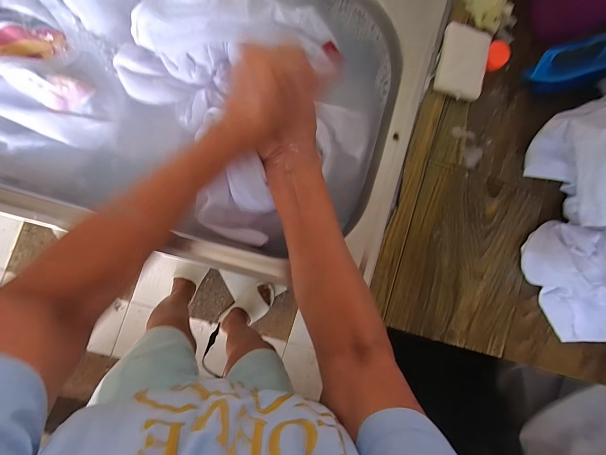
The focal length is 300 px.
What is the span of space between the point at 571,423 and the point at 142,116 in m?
1.138

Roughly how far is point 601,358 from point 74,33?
2.600ft

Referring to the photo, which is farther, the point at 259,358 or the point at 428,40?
the point at 259,358

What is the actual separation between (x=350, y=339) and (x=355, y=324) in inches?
0.61

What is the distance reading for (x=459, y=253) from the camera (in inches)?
15.29

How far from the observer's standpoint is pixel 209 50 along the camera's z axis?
339 mm

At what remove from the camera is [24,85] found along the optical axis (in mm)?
330

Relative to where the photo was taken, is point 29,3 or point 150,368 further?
point 150,368

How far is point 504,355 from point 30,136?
631 millimetres

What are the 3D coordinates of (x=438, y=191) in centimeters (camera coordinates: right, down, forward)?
(17.3, -4.6, 38.2)

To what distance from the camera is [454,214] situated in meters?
0.389

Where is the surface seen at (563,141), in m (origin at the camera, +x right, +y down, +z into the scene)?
(0.306, -0.101, 0.353)

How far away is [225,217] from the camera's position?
0.368 metres

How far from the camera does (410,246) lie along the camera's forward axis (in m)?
0.376

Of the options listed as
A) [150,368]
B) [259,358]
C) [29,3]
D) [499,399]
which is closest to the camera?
[29,3]

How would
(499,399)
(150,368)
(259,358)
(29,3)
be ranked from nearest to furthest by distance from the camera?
(29,3) < (150,368) < (259,358) < (499,399)

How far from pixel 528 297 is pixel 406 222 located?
20.3cm

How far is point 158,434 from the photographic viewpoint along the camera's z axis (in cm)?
18.5

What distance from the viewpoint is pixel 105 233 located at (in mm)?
241

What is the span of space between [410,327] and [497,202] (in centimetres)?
20.0

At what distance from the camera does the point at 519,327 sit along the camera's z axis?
40.4 centimetres

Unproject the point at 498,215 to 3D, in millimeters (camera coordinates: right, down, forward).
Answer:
(256, -15, 395)

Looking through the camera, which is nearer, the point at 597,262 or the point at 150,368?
the point at 597,262
